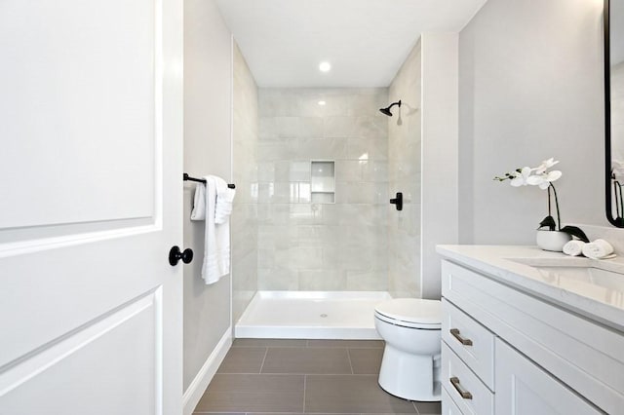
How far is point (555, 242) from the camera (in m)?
1.326
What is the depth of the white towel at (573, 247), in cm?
121.5
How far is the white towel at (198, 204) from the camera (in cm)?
168.6
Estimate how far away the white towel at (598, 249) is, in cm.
113.8
